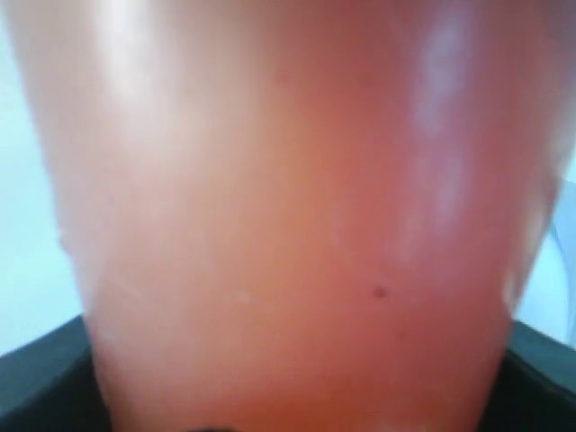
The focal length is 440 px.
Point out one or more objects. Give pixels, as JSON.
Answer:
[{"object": "bottle wall", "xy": [288, 207]}, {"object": "red sauce", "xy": [297, 361]}]

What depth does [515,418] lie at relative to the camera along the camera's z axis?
7.6cm

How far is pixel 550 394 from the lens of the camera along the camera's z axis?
68mm

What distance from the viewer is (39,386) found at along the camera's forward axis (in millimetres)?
65

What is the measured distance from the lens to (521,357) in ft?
0.248

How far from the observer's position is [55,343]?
0.257 feet
